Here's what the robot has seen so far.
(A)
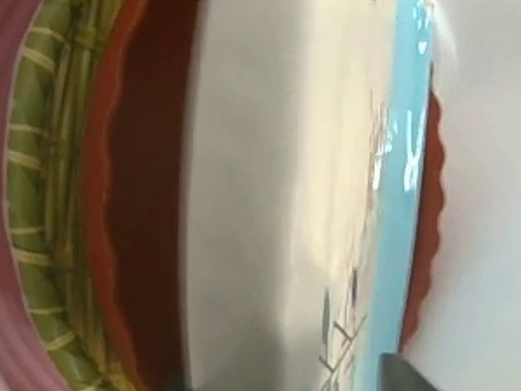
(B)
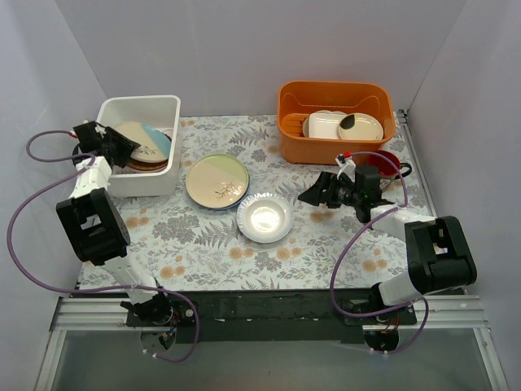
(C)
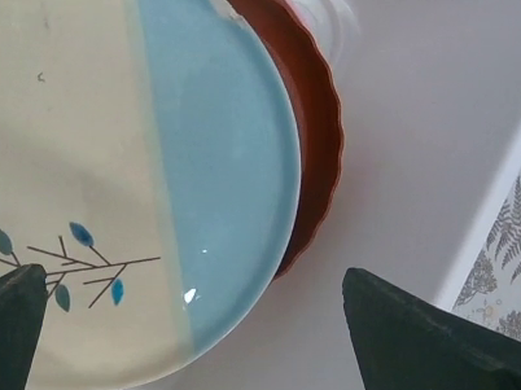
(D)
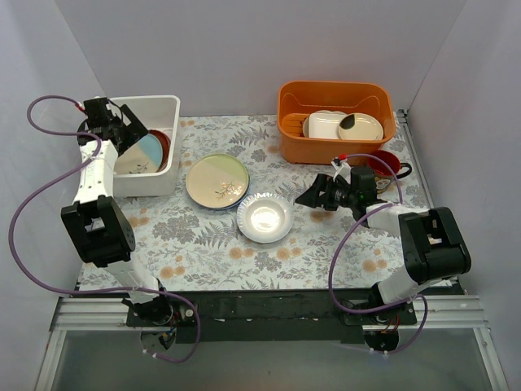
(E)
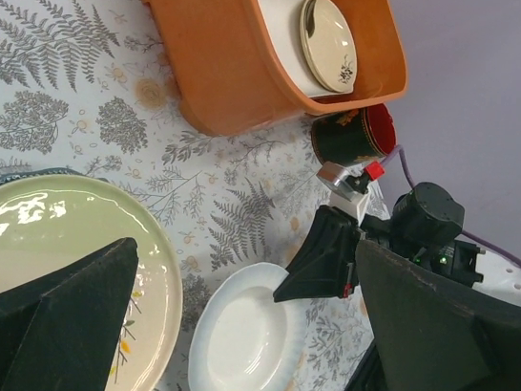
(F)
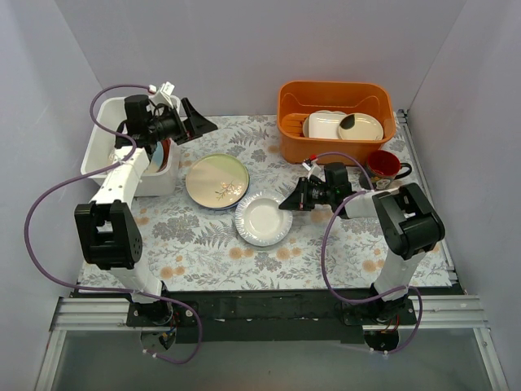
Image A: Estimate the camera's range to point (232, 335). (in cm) about 9.5 centimeters
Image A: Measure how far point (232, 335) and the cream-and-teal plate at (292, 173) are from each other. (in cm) about 2.4 centimeters
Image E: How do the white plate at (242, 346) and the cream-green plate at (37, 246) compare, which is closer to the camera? the cream-green plate
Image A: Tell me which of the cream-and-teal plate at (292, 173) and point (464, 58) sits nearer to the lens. the cream-and-teal plate at (292, 173)
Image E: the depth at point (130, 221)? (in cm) about 33.8 centimeters
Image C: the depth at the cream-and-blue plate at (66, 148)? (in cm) about 22.5 centimeters
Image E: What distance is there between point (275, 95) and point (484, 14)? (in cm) about 54.2 centimeters
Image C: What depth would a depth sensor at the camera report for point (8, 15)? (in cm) about 21.4 centimeters
